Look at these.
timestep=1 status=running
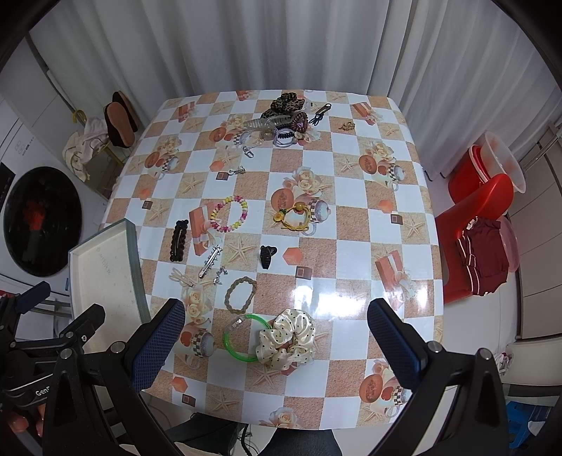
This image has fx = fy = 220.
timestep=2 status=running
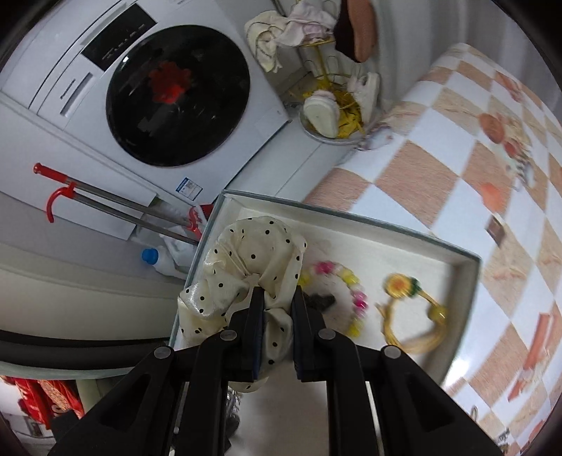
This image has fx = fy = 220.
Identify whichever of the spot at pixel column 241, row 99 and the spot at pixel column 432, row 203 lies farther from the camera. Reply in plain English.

Looks like the spot at pixel column 241, row 99.

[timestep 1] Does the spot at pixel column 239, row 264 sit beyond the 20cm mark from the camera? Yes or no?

Yes

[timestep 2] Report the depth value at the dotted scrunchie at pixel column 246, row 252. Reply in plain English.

Estimated at 13.1cm.

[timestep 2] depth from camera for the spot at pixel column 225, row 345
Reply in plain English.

About 6.8cm from the camera.

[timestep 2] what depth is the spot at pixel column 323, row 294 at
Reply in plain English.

Maybe 15.4cm.

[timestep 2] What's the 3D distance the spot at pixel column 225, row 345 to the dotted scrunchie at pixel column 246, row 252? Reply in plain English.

That's roughly 6.9cm.

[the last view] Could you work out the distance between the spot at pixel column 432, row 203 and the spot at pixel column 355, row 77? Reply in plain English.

It's about 76.7cm.

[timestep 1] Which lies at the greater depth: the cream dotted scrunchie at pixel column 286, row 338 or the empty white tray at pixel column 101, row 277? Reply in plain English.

Farther: the empty white tray

